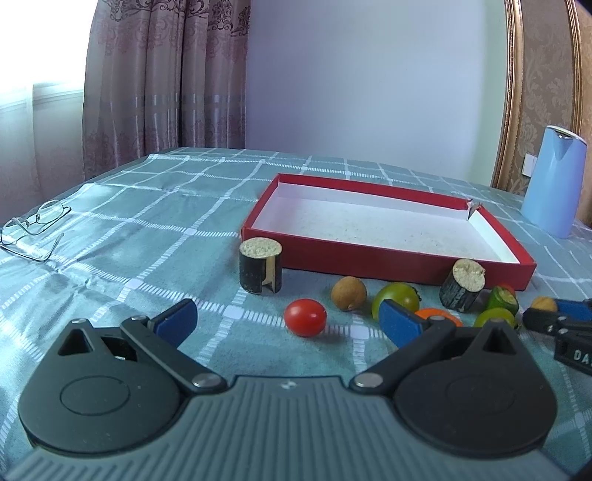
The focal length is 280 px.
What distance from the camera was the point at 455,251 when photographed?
0.291 metres

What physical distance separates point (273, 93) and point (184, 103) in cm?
46.8

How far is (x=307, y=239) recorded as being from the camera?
0.224 meters

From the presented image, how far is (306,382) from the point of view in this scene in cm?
6.1

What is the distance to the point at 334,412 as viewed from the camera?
4.9cm

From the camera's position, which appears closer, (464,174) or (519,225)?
(519,225)

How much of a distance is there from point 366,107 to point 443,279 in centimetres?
107.2

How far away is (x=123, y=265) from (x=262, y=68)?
1.292 metres

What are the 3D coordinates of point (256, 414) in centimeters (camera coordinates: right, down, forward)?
(-0.7, 3.8, 4.9)

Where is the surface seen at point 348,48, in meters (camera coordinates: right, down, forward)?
(0.267, -0.826, 1.002)

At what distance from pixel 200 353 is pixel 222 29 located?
1352 mm

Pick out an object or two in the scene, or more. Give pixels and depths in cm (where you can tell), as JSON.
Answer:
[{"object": "light blue kettle", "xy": [554, 184]}, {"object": "brown longan", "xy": [347, 294], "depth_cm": 19.4}, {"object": "red tomato", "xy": [304, 317], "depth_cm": 17.0}, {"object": "red box", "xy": [384, 259], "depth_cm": 22.2}]

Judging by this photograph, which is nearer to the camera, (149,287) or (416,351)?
(416,351)

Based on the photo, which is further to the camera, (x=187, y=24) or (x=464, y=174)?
(x=464, y=174)

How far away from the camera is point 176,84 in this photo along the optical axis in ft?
2.871

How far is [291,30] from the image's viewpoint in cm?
105.2

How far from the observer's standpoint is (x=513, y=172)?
0.813m

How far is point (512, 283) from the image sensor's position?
21.5cm
